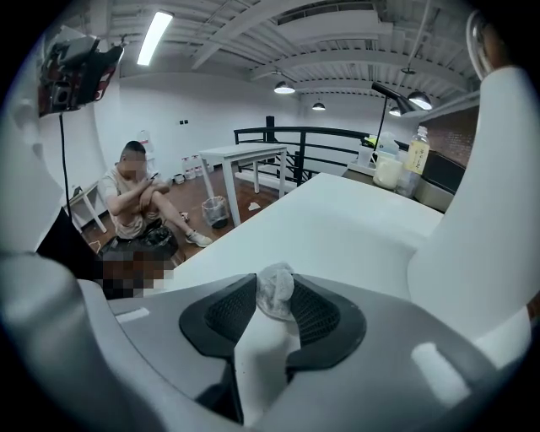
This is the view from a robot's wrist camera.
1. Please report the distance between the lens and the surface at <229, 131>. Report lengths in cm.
Estimated at 331cm.
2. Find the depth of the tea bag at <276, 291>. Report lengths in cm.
Approximately 11cm.
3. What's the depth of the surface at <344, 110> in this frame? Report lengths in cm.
I'd say 371cm.
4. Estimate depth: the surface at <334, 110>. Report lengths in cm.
Estimated at 394cm.
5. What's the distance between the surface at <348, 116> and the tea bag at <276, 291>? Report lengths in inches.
I get 239in.
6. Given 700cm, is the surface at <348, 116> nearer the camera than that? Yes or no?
Yes
